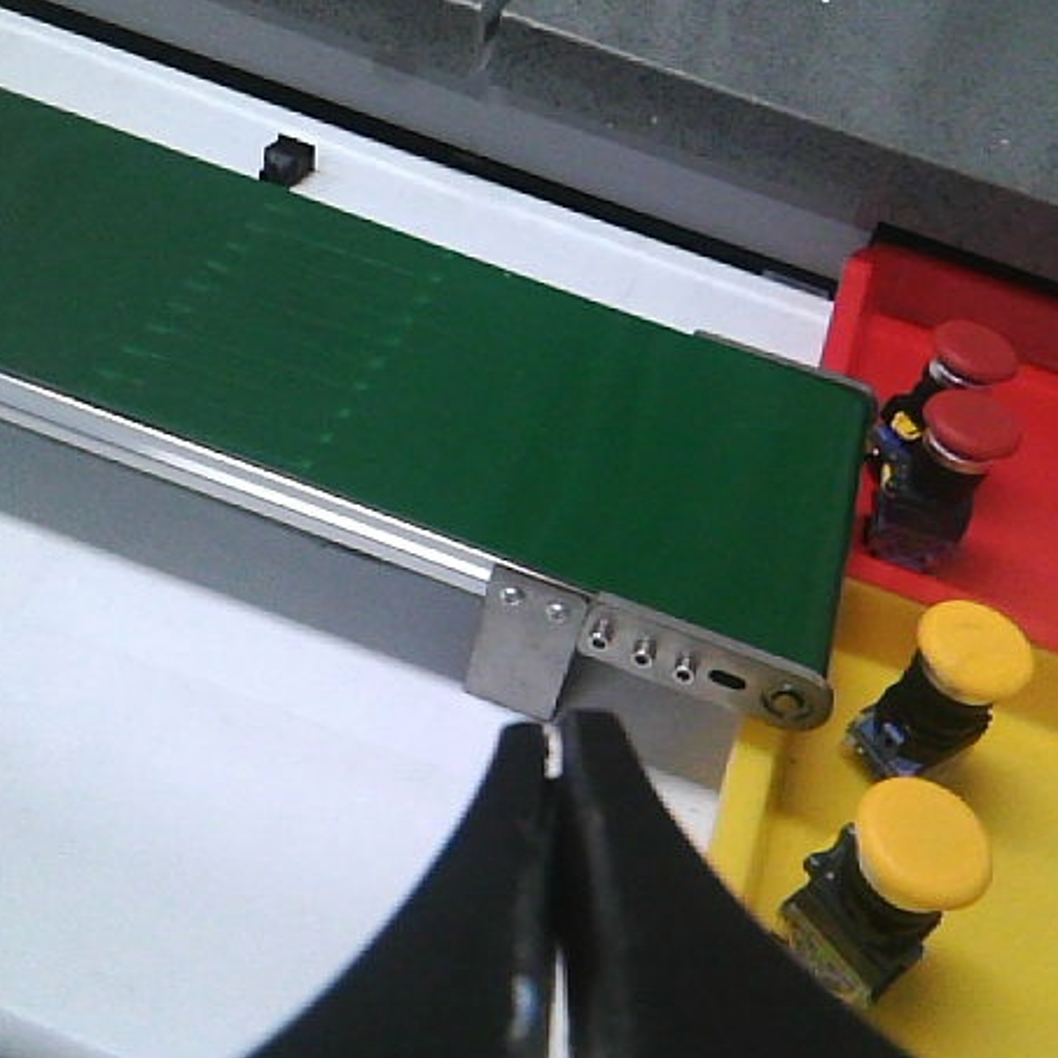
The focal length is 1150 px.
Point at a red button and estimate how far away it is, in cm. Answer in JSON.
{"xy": [975, 351], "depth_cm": 48.0}
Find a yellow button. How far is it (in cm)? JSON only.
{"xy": [923, 846], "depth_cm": 31.0}
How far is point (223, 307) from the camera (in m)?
0.42
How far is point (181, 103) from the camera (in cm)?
64.8
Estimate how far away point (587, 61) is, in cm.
58.5
